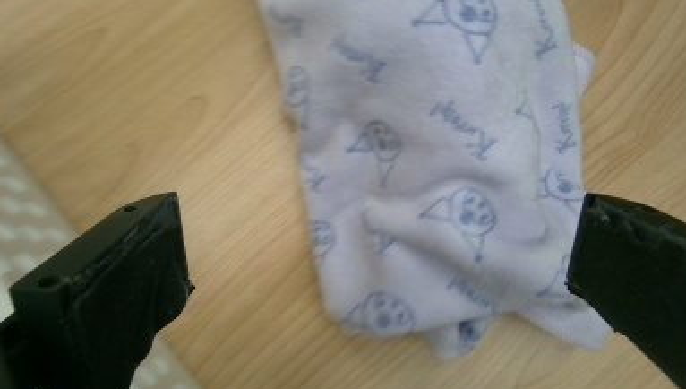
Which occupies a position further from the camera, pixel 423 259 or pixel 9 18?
pixel 9 18

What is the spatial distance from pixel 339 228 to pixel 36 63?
0.585 feet

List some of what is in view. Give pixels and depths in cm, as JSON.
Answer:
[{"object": "cloth", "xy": [441, 146], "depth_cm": 15.0}]

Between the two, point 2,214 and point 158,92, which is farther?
point 158,92

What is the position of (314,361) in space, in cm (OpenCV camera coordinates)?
(-1.4, 8.3, 19.2)

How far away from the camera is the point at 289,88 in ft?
0.590

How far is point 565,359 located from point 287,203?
0.544 feet

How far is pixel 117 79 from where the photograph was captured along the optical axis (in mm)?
200

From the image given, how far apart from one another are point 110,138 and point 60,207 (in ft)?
0.137

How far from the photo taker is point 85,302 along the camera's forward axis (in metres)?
0.057

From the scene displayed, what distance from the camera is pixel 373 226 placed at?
0.537 ft

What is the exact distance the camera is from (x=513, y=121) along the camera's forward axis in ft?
0.488

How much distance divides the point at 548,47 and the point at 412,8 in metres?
0.072

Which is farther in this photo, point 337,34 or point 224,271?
point 224,271

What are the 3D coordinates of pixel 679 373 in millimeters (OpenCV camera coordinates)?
(58, 31, 67)

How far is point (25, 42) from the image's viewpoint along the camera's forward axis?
0.199 m

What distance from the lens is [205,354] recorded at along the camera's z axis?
0.617 feet

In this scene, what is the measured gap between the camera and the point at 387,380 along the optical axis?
0.636ft
